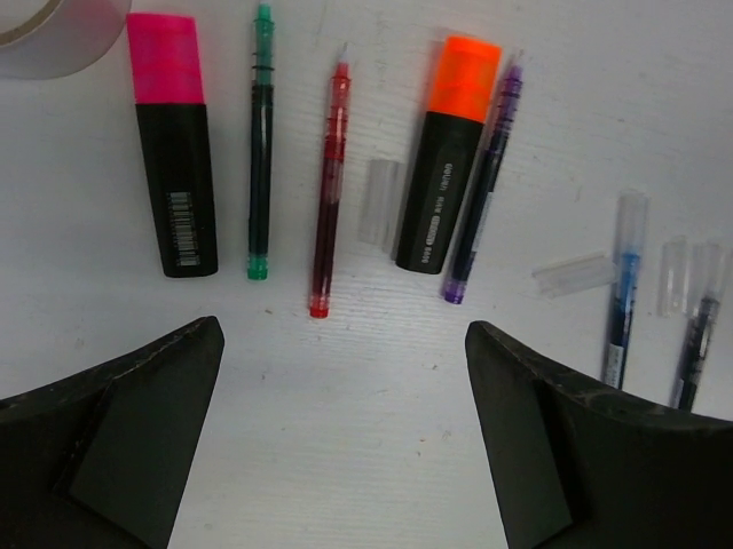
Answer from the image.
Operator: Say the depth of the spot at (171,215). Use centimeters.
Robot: Depth: 19.0 cm.
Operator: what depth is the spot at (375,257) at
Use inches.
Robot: Estimated at 8.8 in.
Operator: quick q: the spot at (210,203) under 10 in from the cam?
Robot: Yes.
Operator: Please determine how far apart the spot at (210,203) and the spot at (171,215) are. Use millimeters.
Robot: Straight line: 17 mm.
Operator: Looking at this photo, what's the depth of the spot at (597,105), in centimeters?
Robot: Estimated at 22.1 cm.
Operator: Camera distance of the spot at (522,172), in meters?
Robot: Depth: 0.224 m.
